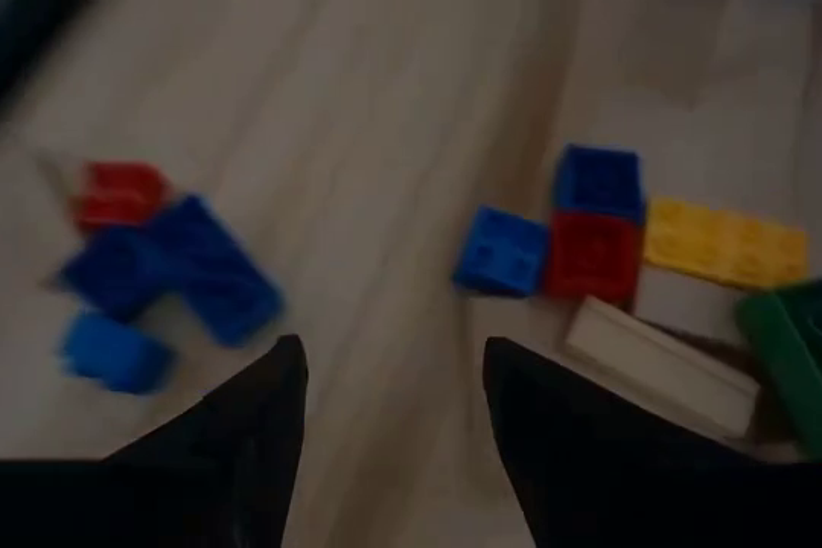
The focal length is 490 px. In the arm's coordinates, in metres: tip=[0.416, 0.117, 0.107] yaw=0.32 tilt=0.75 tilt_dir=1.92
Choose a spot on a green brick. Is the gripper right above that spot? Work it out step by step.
Green brick: pixel (796, 358)
Where the gripper would land: (388, 423)
Error right in the picture ≈ 0.146 m
Error up in the picture ≈ 0.017 m
Picture right, in the arm's axes = (cos(yaw), sin(yaw)) = (cos(0.32), sin(0.32)) = (0.949, 0.315)
Picture up, in the arm's axes = (-sin(yaw), cos(yaw)) = (-0.315, 0.949)
Move = error right × picture right + error up × picture up = 0.146 × (0.949, 0.315) + 0.017 × (-0.315, 0.949) = (0.133, 0.062) m
Target = tip + move = (0.416, 0.117) + (0.133, 0.062) = (0.549, 0.179) m
Length of the move = √(0.133² + 0.062²) = 0.147 m
Lined up (within 0.02 m)? 0.147 ≥ 0.02, so no
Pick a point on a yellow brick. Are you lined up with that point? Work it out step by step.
Yellow brick: pixel (726, 242)
Where the gripper would land: (388, 423)
Error right in the picture ≈ 0.144 m
Error up in the picture ≈ 0.070 m
Picture right, in the arm's axes = (cos(yaw), sin(yaw)) = (cos(0.32), sin(0.32)) = (0.949, 0.315)
Picture up, in the arm's axes = (-sin(yaw), cos(yaw)) = (-0.315, 0.949)
Move = error right × picture right + error up × picture up = 0.144 × (0.949, 0.315) + 0.070 × (-0.315, 0.949) = (0.115, 0.112) m
Target = tip + move = (0.416, 0.117) + (0.115, 0.112) = (0.531, 0.229) m
Length of the move = √(0.115² + 0.112²) = 0.161 m
Lined up (within 0.02 m)? 0.161 ≥ 0.02, so no
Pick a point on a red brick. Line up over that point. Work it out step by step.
Red brick: pixel (594, 250)
Where the gripper would land: (388, 423)
Error right in the picture ≈ 0.087 m
Error up in the picture ≈ 0.066 m
Picture right, in the arm's axes = (cos(yaw), sin(yaw)) = (cos(0.32), sin(0.32)) = (0.949, 0.315)
Picture up, in the arm's axes = (-sin(yaw), cos(yaw)) = (-0.315, 0.949)
Move = error right × picture right + error up × picture up = 0.087 × (0.949, 0.315) + 0.066 × (-0.315, 0.949) = (0.062, 0.090) m
Target = tip + move = (0.416, 0.117) + (0.062, 0.090) = (0.478, 0.207) m
Length of the move = √(0.062² + 0.090²) = 0.109 m
Already lined up (within 0.02 m)? 0.109 ≥ 0.02, so no
